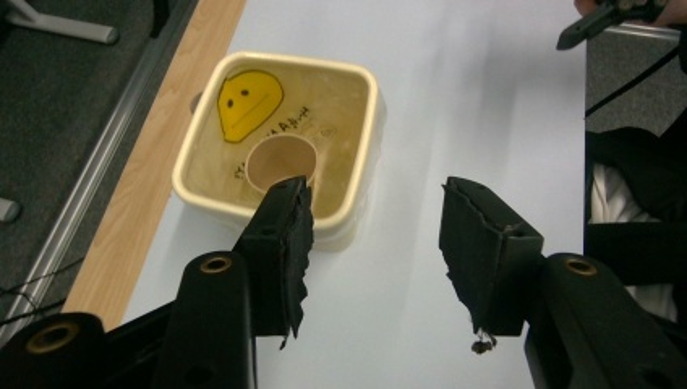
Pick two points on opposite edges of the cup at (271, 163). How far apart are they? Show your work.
Physical size ≈ 7.6 cm
Endpoints: (244, 168), (316, 156)
Apparent size = sqrt((316 - 244)^2 + (168 - 156)^2) = 73 px
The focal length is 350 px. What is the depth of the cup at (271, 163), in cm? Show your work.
Depth = focal length * physical size / apparent size = 350 * 7.6 / 73 = 36.4 cm
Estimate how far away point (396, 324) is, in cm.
38.2
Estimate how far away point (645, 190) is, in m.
0.411
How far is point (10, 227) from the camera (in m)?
1.199
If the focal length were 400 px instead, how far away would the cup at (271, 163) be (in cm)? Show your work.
Depth = focal length * physical size / apparent size = 400 * 7.6 / 73 = 41.6 cm
